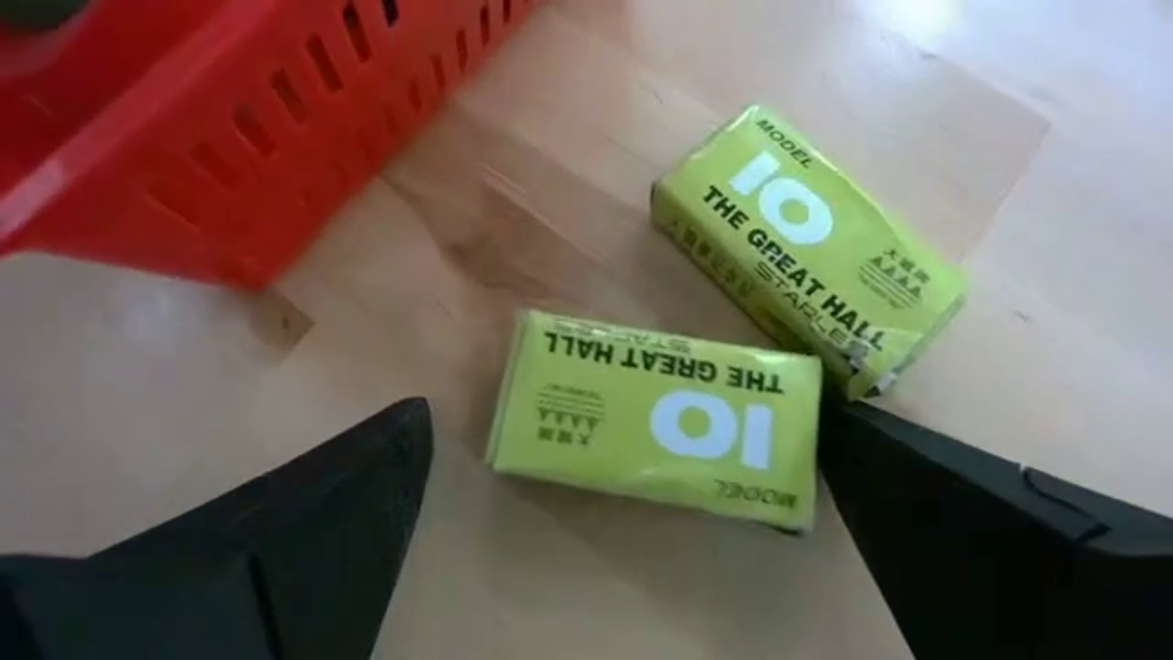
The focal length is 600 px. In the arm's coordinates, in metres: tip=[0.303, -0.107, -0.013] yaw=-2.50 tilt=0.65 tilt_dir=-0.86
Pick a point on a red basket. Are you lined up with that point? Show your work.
Red basket: pixel (206, 116)
Where the gripper would land if it went straight down: (640, 426)
Error right in the image ≈ -0.054 m
Error up in the image ≈ 0.031 m
Image right, in the arm's axes = (cos(yaw), sin(yaw)) = (cos(-2.50), sin(-2.50)) = (-0.801, -0.598)
Image up, in the arm's axes = (-sin(yaw), cos(yaw)) = (0.598, -0.801)
Move = error right * image right + error up * image up = -0.054 * (-0.801, -0.598) + 0.031 * (0.598, -0.801) = (0.062, 0.007) m
Goal = tip + move = (0.303, -0.107) + (0.062, 0.007) = (0.365, -0.100) m
Length of the move = sqrt(0.062^2 + 0.007^2) = 0.062 m
Lined up (within 0.02 m)? 0.062 >= 0.02, so no
